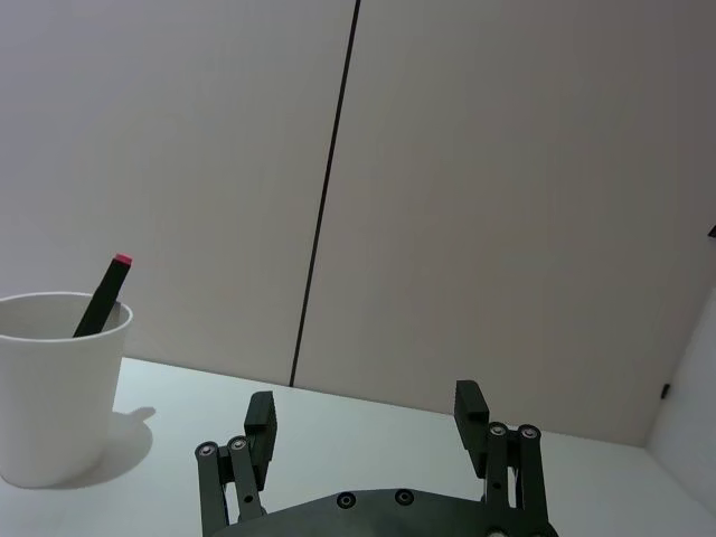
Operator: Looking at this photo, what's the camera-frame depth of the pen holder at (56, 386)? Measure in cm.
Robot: about 27.7 cm
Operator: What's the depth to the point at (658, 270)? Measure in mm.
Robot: about 449 mm
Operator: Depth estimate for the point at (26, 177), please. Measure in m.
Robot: about 0.434 m
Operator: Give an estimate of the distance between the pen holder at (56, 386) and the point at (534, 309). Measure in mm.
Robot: about 428 mm
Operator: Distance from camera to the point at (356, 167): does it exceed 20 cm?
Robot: yes
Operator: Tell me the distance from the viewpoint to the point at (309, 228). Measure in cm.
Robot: about 44.9 cm
